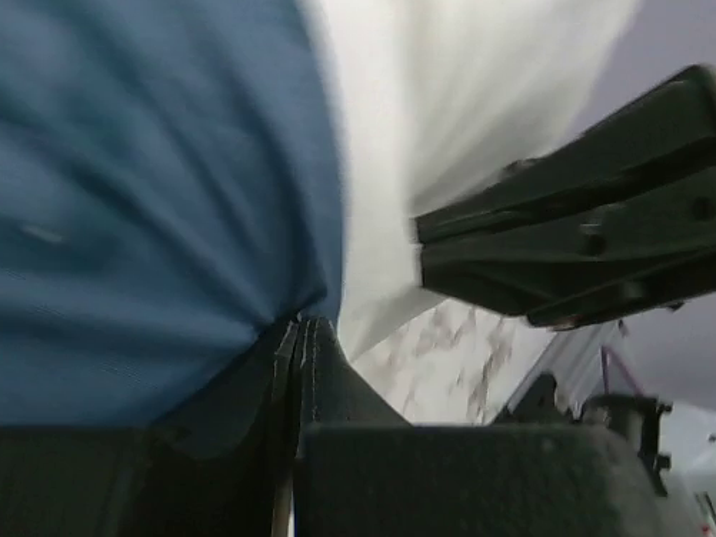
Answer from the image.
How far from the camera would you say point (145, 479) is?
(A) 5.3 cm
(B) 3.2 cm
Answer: B
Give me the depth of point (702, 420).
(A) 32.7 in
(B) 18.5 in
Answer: B
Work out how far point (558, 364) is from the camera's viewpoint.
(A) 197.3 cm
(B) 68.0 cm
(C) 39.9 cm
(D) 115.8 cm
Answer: B
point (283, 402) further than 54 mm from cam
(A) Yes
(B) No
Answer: A
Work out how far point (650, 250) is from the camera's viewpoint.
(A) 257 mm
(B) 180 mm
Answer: B
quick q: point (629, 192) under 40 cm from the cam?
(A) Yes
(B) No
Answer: A
